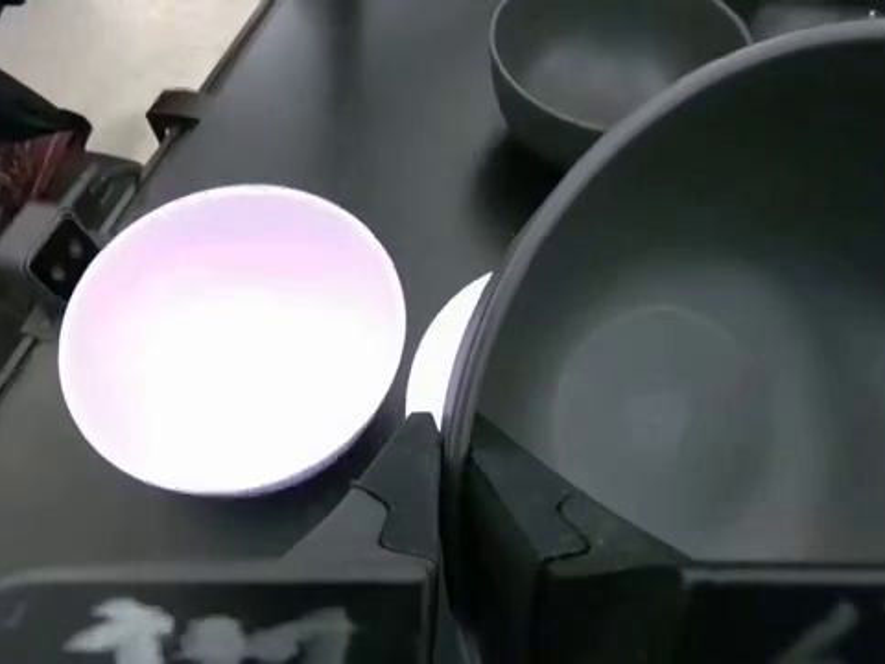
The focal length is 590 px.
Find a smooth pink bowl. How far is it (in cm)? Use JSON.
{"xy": [231, 340], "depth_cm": 32.5}
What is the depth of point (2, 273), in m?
0.315
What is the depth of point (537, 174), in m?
0.401
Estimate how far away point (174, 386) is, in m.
0.308
